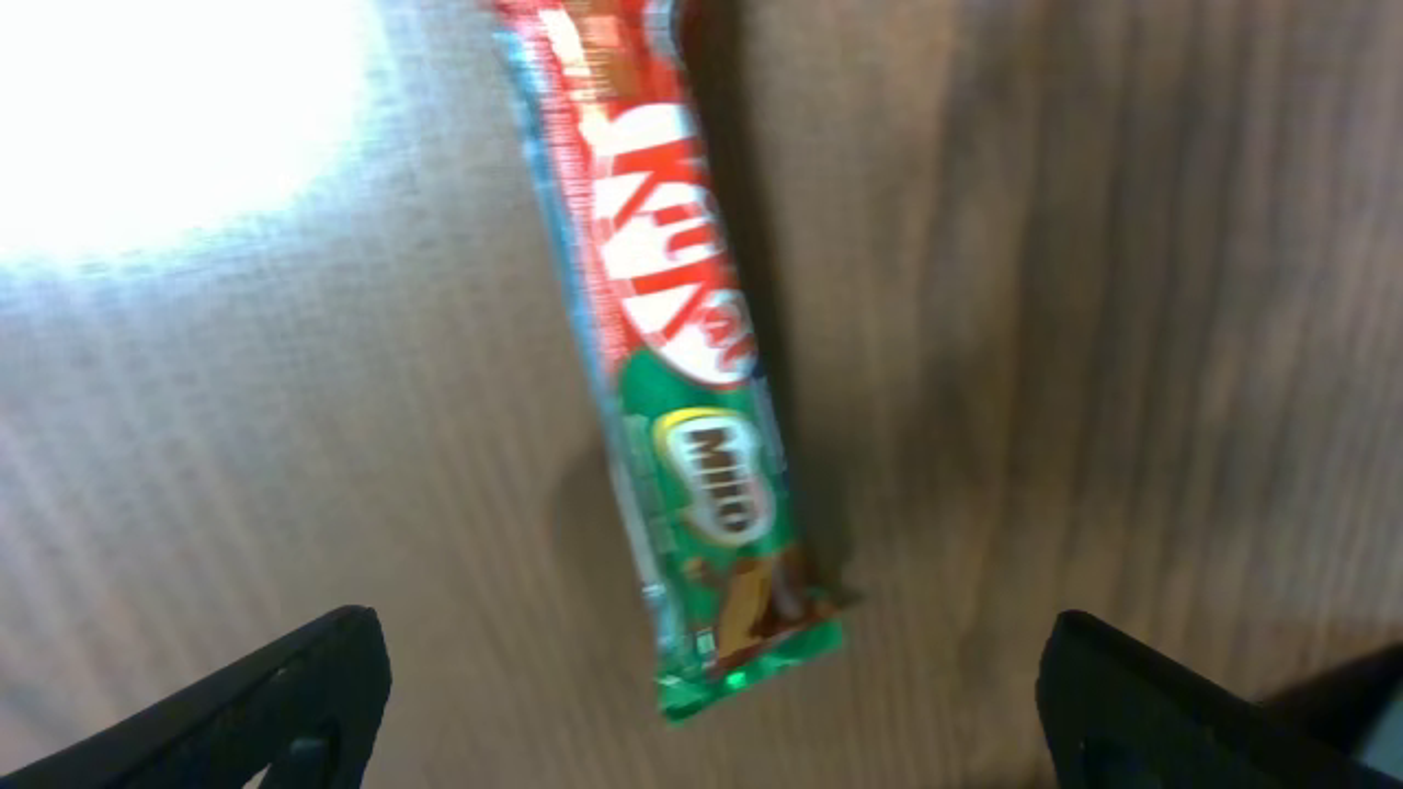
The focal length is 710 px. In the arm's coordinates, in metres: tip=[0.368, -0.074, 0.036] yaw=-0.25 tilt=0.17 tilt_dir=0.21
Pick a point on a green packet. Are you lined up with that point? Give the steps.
Green packet: at (737, 605)
Going straight down, the gripper lands at: (680, 547)
Error right in the image ≈ 0.010 m
Error up in the image ≈ -0.013 m
Image right, in the arm's axes = (cos(yaw), sin(yaw)) = (cos(-0.25), sin(-0.25)) = (0.969, -0.247)
Image up, in the arm's axes = (-sin(yaw), cos(yaw)) = (0.247, 0.969)
Move = error right × image right + error up × image up = 0.010 × (0.969, -0.247) + (-0.013) × (0.247, 0.969) = (0.006, -0.015) m
Goal = tip + move = (0.368, -0.074) + (0.006, -0.015) = (0.374, -0.089) m
Length of the move = √(0.006² + (-0.015)²) = 0.016 m
Lined up (within 0.02 m)? 0.016 < 0.02, so yes
